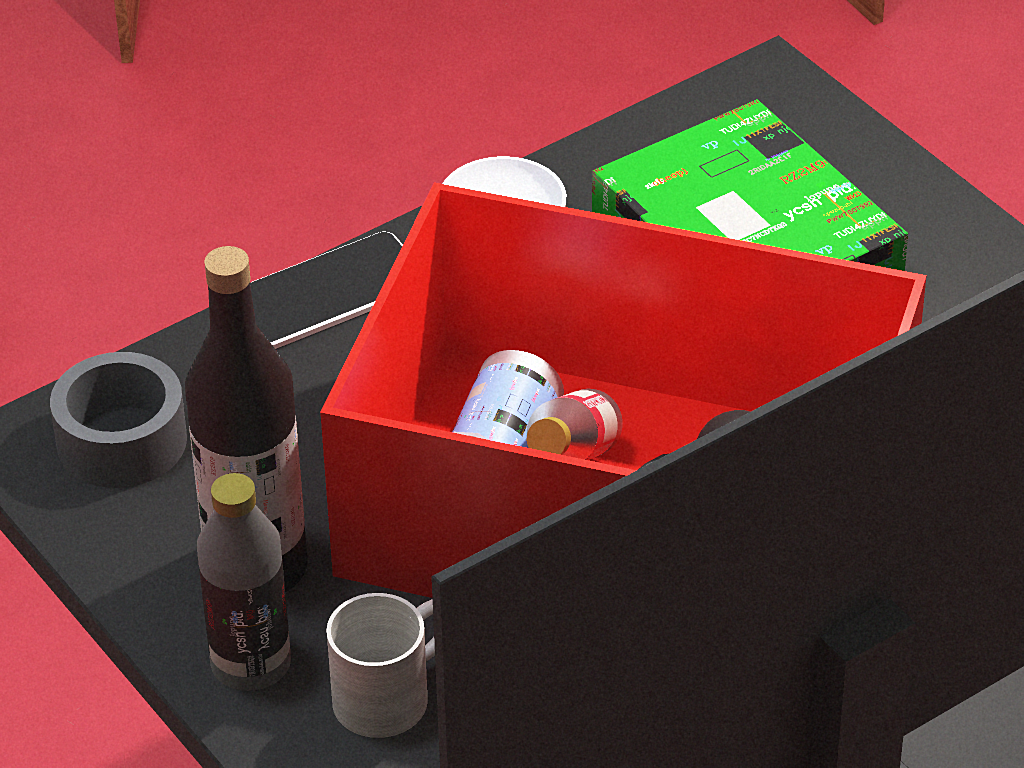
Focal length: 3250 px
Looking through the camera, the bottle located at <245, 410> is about 2.26 meters away.
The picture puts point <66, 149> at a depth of 3.98 meters.
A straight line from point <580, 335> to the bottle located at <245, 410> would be 0.36 meters long.
